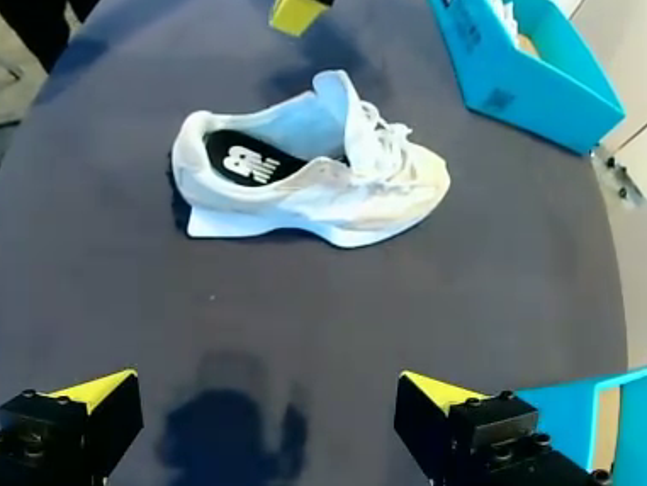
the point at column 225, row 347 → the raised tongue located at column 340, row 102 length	23.8 centimetres
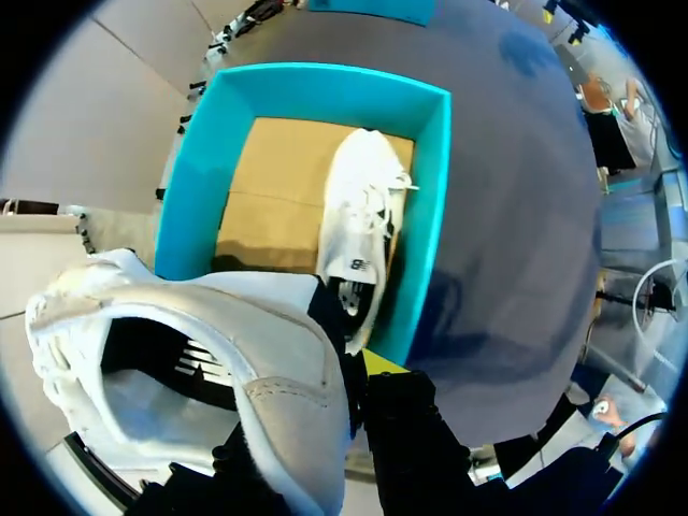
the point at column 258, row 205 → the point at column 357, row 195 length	17.1 centimetres
